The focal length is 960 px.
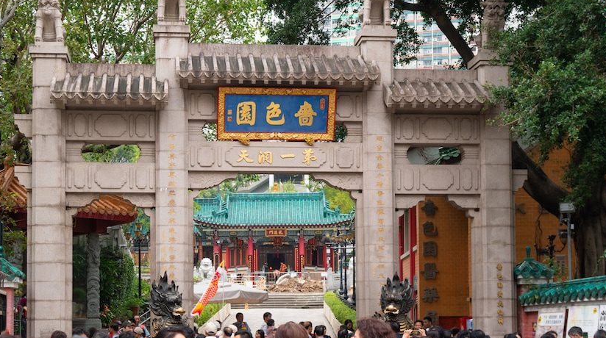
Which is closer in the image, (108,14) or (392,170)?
(392,170)

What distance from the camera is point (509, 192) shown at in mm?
17188

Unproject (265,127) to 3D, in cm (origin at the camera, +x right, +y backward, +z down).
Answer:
(-65, -1684, -73)

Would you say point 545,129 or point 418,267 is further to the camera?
point 418,267

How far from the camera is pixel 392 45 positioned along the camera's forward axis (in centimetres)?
1746

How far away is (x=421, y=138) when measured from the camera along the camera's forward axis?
56.5 feet

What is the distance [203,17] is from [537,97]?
11.9m

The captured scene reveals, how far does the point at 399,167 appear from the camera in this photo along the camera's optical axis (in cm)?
1716

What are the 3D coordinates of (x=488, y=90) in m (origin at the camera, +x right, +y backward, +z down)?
(3.26, -16.81, -1.37)

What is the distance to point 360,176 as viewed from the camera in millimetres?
17061

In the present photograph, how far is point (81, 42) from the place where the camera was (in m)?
21.9

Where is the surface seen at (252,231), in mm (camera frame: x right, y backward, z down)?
(-2496, -47350, 3115)

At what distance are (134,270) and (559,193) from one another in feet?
61.5

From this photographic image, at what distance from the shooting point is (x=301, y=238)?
4707cm

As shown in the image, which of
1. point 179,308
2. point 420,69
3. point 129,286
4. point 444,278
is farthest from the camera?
point 129,286

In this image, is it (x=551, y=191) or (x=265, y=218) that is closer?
(x=551, y=191)

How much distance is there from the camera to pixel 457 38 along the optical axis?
66.6 ft

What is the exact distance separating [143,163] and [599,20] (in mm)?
7887

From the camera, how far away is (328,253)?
48.1 metres

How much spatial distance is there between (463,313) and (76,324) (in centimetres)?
963

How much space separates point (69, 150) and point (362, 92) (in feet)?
17.3

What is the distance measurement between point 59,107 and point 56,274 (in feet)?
9.31

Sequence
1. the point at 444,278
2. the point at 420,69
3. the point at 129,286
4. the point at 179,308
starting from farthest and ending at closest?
the point at 129,286 → the point at 444,278 → the point at 420,69 → the point at 179,308
